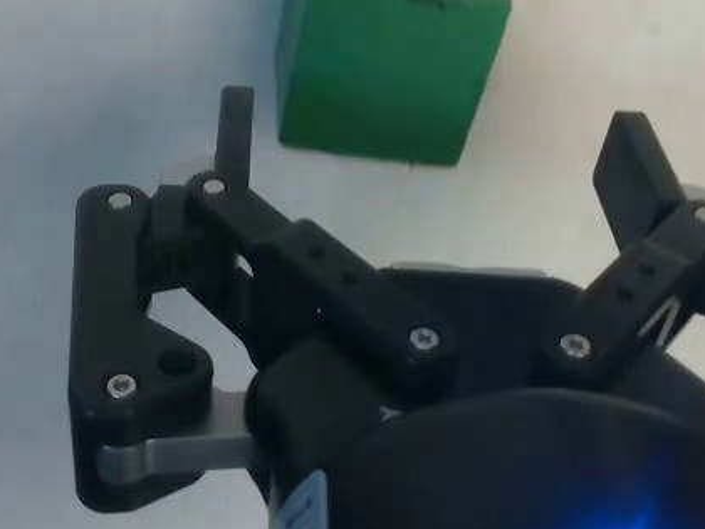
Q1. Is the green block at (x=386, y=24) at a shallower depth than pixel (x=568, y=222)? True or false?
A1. True

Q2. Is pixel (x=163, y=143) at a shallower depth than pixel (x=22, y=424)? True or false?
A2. True

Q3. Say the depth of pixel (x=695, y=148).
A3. 343mm

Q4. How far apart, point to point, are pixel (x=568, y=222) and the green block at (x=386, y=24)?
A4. 137mm

